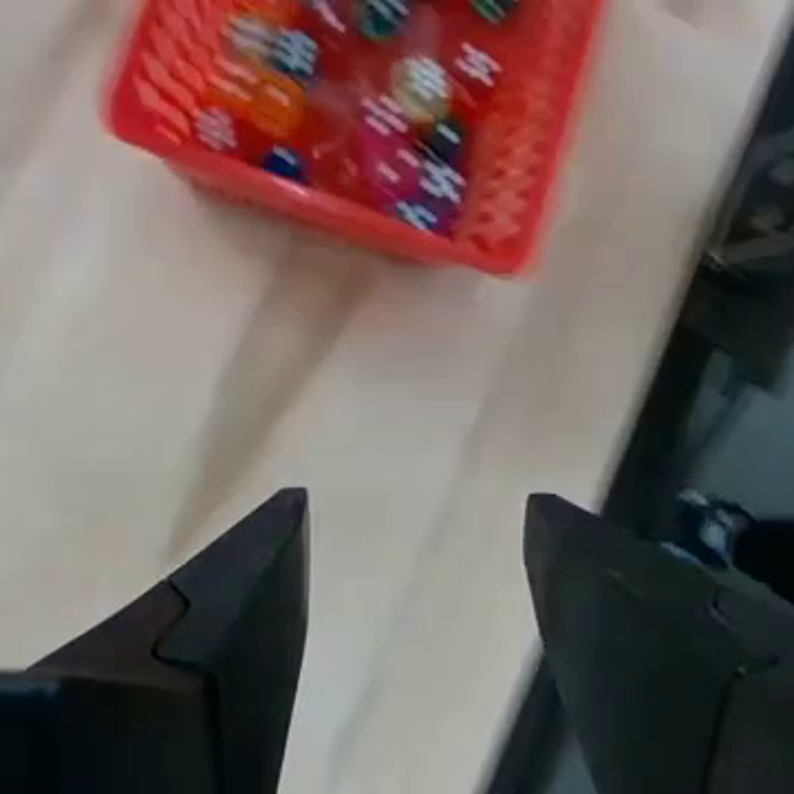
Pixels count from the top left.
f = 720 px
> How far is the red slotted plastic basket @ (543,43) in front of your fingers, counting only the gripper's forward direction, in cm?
14.5
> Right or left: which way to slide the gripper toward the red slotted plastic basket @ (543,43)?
right
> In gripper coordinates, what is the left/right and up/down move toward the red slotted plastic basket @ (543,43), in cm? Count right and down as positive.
(4.9, -8.5)
